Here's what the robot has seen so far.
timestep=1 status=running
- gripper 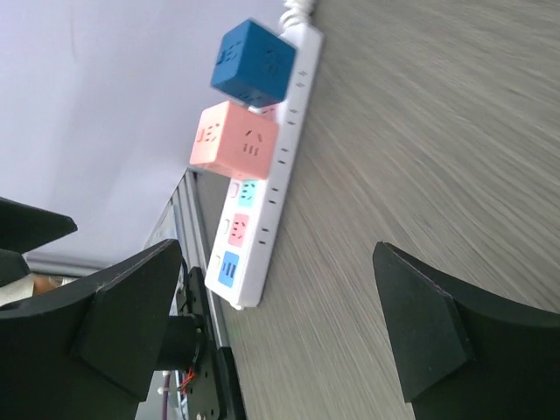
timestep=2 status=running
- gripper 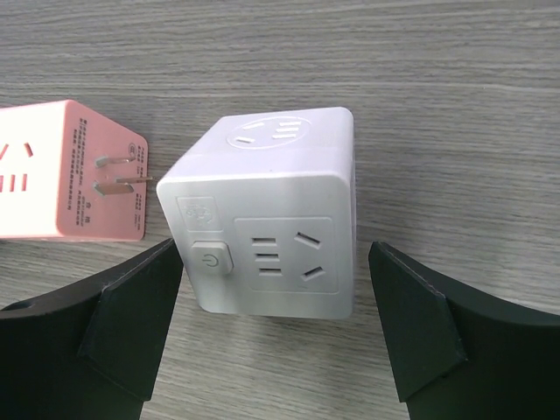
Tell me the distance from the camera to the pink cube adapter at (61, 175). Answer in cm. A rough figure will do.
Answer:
roughly 14 cm
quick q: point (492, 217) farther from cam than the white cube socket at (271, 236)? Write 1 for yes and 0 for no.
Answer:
1
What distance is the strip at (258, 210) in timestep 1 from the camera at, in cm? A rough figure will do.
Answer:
roughly 34 cm
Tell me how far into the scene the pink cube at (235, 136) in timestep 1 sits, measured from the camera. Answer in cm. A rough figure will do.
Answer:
roughly 31 cm
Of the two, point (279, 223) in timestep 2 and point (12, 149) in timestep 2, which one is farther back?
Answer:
point (12, 149) in timestep 2
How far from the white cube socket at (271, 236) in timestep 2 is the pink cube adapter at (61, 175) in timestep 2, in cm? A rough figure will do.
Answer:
roughly 10 cm
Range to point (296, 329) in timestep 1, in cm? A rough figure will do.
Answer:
roughly 30 cm
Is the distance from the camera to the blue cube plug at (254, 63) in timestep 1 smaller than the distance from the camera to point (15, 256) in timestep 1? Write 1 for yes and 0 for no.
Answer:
0
